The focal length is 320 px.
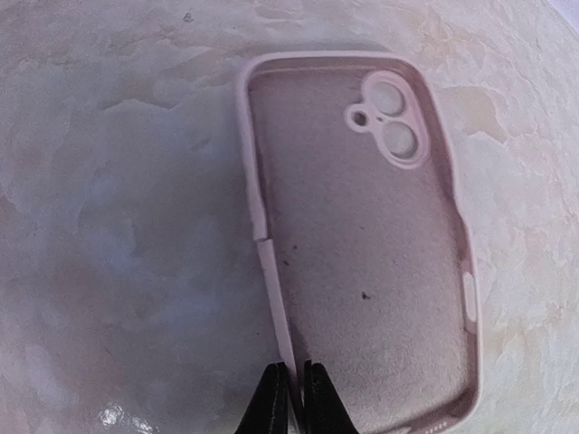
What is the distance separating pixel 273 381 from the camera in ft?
0.262

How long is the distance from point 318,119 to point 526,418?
0.636ft

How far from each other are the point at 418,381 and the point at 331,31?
0.146 metres

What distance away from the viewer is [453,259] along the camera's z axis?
0.115 meters

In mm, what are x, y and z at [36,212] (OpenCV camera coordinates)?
(-89, -2, 87)

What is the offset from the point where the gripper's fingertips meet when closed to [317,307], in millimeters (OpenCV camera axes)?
(8, -21, 8)

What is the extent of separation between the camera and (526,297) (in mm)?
125

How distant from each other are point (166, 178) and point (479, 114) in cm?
14.0

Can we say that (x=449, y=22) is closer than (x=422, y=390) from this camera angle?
No

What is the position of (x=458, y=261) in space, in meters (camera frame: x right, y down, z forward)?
(0.067, 0.018, 0.116)

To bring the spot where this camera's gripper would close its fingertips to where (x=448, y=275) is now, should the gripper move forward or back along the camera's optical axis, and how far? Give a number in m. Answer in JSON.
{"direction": "forward", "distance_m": 0.020}

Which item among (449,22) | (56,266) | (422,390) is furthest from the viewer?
(449,22)

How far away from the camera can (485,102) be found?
13.1 centimetres

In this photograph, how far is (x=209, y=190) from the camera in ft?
0.329

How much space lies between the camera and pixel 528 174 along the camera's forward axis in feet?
0.437

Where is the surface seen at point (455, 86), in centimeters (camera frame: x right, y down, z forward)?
(7.7, -6.2, 12.8)

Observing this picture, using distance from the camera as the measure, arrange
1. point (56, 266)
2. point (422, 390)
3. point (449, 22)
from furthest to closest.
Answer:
point (449, 22) > point (422, 390) > point (56, 266)

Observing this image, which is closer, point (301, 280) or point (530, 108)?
point (301, 280)

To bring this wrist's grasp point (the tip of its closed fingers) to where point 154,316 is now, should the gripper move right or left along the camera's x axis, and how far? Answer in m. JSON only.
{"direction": "left", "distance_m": 0.045}

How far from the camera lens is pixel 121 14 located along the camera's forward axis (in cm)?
10.0

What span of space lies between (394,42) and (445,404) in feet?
0.526

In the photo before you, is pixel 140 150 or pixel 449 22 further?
pixel 449 22

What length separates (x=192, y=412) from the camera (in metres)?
0.091

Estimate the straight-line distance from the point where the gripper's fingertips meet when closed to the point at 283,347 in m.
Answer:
0.010

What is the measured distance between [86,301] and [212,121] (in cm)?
7.4

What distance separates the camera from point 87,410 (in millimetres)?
83
